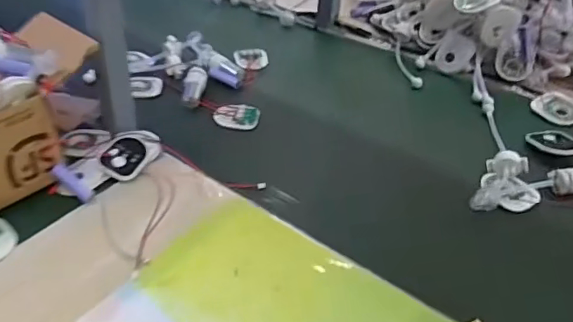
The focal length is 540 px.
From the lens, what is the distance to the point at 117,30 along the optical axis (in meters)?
0.551

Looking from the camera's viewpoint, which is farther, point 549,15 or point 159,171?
point 549,15

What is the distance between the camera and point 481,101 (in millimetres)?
762

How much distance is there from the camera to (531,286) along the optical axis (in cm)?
66.6

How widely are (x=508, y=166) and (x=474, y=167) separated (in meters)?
0.076

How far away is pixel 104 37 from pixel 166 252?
0.235 meters

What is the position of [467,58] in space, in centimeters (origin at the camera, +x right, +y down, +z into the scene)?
(26.5, -15.3, 81.8)

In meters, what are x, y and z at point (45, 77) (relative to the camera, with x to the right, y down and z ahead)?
(-0.242, -0.084, 0.517)

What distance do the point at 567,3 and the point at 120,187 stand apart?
0.683m

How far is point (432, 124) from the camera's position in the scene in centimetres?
77.0

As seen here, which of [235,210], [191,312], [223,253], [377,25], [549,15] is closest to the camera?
[191,312]

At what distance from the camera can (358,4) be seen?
3.183ft

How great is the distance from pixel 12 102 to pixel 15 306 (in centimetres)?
18.7

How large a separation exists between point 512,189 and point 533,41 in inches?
10.96

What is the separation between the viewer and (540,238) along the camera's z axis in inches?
25.90

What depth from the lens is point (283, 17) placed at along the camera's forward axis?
94.5cm

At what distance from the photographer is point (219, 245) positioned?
0.514 meters

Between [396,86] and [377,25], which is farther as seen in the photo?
[377,25]

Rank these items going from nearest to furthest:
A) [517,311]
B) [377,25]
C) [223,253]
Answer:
[223,253], [517,311], [377,25]

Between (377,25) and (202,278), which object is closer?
(202,278)

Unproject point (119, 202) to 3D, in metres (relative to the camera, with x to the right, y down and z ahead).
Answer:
(-0.166, 0.041, 0.519)

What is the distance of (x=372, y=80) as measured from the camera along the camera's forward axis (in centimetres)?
83.8

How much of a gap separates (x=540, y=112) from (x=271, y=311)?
50.0 cm
